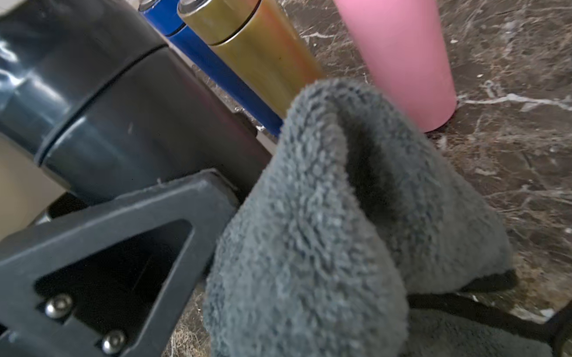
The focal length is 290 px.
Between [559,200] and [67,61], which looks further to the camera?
[559,200]

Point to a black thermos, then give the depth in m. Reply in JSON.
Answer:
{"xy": [128, 121], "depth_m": 0.091}

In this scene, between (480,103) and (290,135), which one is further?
(480,103)

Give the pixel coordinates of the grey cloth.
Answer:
(328,244)

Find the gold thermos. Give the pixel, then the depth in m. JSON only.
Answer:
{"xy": [251, 35], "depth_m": 0.216}

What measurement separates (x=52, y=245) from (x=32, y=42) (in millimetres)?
53

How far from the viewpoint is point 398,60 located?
0.224m

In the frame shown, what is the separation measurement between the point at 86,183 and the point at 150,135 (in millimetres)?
26

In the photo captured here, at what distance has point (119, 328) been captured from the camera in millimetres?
103

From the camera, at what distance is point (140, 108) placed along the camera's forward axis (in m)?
0.092

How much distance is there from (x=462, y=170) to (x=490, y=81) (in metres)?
0.092

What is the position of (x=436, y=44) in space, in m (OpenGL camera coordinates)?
(0.120, 0.100, -0.227)

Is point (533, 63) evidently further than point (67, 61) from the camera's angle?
Yes

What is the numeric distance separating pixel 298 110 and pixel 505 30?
341 millimetres

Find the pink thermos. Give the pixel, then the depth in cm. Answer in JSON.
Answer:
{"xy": [383, 18], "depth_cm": 19.3}

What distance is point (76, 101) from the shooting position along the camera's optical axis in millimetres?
85

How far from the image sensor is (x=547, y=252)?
0.709 ft

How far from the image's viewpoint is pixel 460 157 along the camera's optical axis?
27.4 centimetres

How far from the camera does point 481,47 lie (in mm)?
301

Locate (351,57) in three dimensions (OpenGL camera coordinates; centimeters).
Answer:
(9.3, 15.9, -40.3)

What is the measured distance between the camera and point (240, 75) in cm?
25.0
